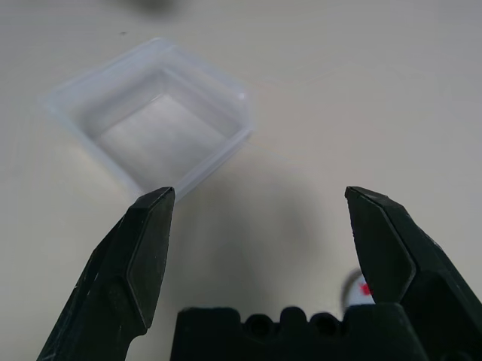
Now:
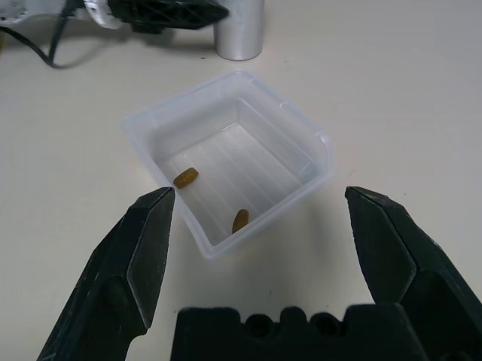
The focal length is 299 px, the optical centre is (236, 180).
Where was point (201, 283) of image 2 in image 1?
hidden
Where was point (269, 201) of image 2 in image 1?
[202, 158]
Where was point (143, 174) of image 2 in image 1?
[81, 153]
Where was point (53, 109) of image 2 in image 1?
out of view
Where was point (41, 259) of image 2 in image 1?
out of view
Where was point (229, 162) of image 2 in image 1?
[161, 130]
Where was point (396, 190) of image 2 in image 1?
[309, 134]
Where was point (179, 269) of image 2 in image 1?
hidden
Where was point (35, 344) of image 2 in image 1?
out of view
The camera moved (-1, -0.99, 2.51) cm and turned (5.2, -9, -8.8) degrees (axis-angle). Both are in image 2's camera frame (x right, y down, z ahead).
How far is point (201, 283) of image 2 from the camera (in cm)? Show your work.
Same point in image 1: hidden, so can't triangulate
Estimated depth ≈ 15.7 cm
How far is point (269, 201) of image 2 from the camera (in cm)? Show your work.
Same point in image 1: (202, 158)
Lens distortion: small
Without the rotation = (202, 158) rotated by (-5.2, 9, 8.8) degrees = (251, 184)
Parallax in x = 251 - 269 = -18 px
Pixels from centre = 251 - 236 = 15 px
Depth = (focal length · move right - pixels from centre · move ahead) / parallax = (299 · (-1) - 15 · 2.51) / (-18) = (-299 - 37.65) / (-18) = -336.65 / (-18) = 18.7 cm
